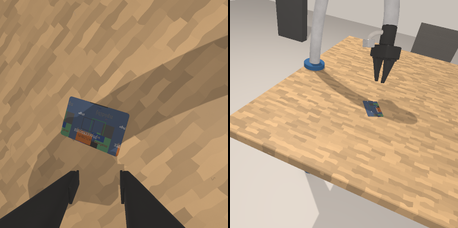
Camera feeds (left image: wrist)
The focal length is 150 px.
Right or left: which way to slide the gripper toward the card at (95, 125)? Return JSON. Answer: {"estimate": "left"}
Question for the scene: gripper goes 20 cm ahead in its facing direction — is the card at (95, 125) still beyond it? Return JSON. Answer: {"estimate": false}
